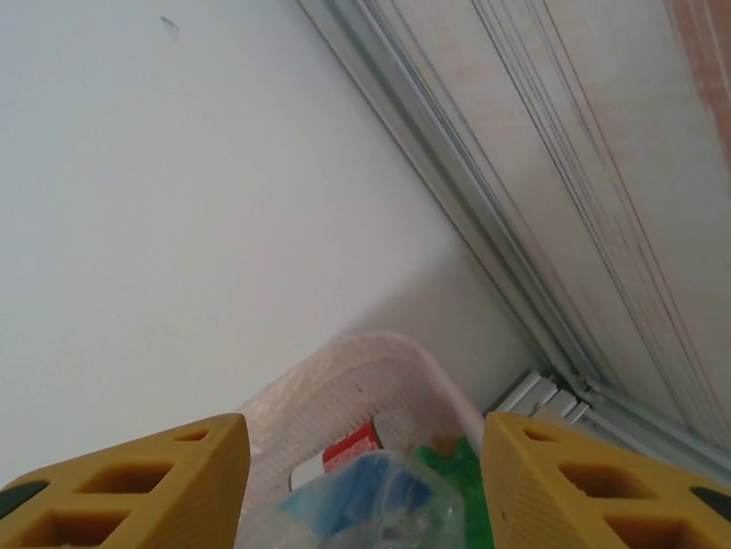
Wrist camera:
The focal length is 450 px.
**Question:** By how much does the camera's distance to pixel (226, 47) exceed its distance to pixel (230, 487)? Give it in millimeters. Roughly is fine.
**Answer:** 306 mm, approximately.

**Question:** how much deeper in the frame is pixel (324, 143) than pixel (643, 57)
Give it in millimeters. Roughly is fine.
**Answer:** By about 245 mm.

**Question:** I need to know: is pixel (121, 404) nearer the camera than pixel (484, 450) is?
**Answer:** no

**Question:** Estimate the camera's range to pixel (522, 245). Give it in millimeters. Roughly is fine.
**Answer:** 434 mm.

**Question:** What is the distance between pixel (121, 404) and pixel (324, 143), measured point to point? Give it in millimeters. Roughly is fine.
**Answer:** My estimate is 324 mm.

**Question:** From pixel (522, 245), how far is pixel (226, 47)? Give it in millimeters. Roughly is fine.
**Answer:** Somewhere around 324 mm.

